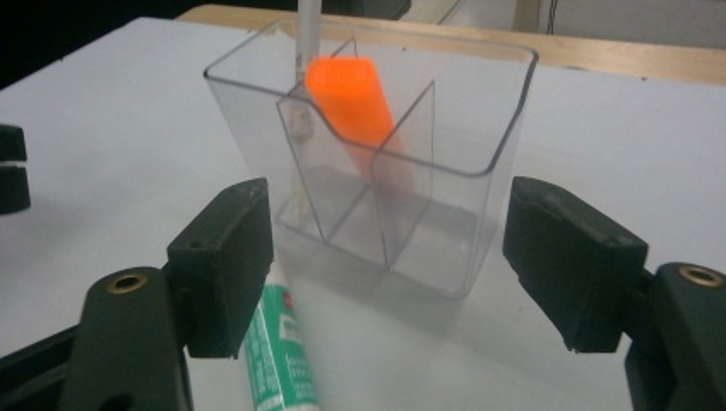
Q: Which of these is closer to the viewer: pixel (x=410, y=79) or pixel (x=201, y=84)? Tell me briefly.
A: Between pixel (x=410, y=79) and pixel (x=201, y=84), the one closer to the camera is pixel (x=410, y=79).
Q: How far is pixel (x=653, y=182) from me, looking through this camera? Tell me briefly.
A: Measured from the camera, pixel (x=653, y=182) is 222mm away.
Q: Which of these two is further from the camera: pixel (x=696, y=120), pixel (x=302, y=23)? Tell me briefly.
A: Of pixel (x=696, y=120) and pixel (x=302, y=23), the one sitting further away is pixel (x=696, y=120).
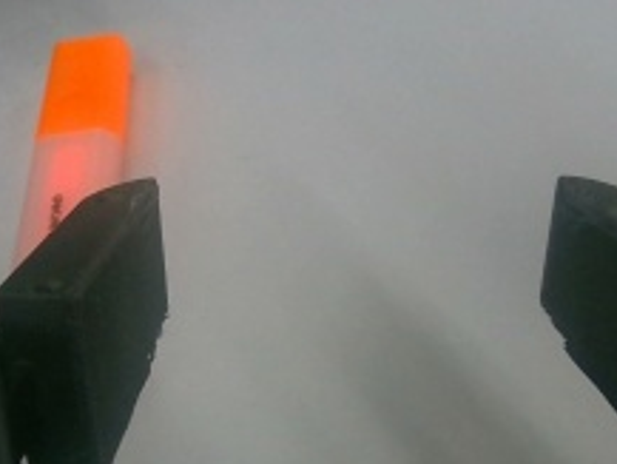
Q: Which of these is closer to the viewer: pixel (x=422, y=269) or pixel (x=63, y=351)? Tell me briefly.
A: Between pixel (x=422, y=269) and pixel (x=63, y=351), the one closer to the camera is pixel (x=63, y=351).
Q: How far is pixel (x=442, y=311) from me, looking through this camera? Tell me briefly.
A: Measured from the camera, pixel (x=442, y=311) is 149mm away.
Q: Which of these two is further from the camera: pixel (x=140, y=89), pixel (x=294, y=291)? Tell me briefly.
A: Of pixel (x=140, y=89) and pixel (x=294, y=291), the one sitting further away is pixel (x=140, y=89).
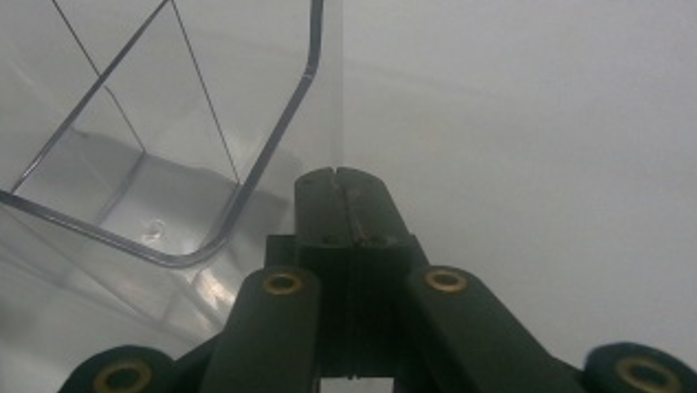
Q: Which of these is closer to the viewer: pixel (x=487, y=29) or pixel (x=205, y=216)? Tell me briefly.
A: Between pixel (x=487, y=29) and pixel (x=205, y=216), the one closer to the camera is pixel (x=205, y=216).
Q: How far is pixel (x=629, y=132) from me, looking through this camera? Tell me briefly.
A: Measured from the camera, pixel (x=629, y=132) is 190mm away.
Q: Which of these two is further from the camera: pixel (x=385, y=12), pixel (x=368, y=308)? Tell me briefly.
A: Of pixel (x=385, y=12) and pixel (x=368, y=308), the one sitting further away is pixel (x=385, y=12).
